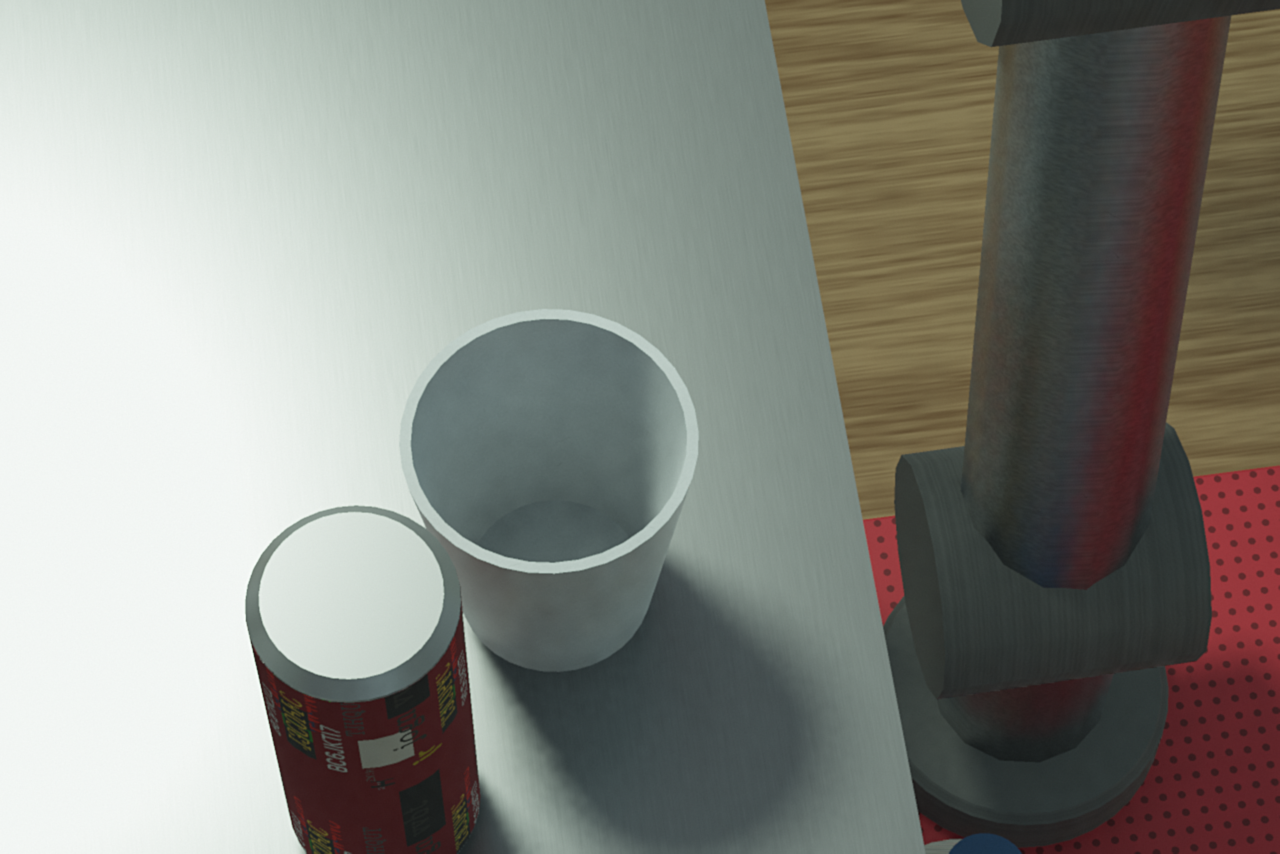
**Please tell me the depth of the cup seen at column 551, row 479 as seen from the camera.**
about 3.3 feet

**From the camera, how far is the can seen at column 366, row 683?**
about 2.8 feet

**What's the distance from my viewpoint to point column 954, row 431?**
about 8.1 feet

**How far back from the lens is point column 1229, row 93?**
about 8.5 feet

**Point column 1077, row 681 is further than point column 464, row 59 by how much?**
about 1.3 feet

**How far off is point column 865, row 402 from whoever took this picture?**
about 8.1 feet

